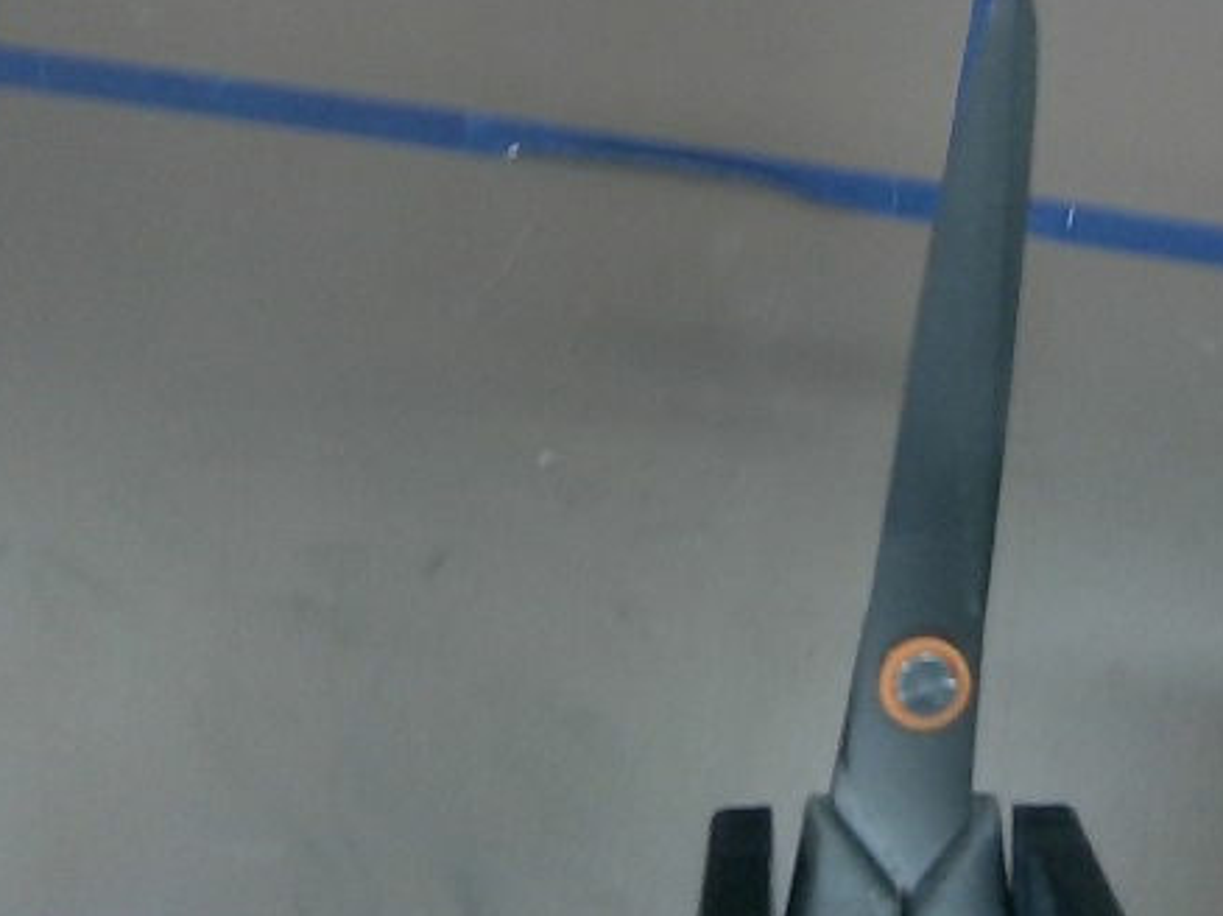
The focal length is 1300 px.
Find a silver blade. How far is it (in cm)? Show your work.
Pixel: (911, 710)
Edge pixels: (894, 880), (969, 73)
Span in pixels = √((969 - 894)² + (880 - 73)²) = 810 px
Physical span ≈ 9.7 cm
Depth = focal length × physical span / span in pixels = 1300 × 9.7 / 810 = 15.6 cm
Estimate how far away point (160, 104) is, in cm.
31.2
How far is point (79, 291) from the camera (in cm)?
32.0
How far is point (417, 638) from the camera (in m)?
0.33
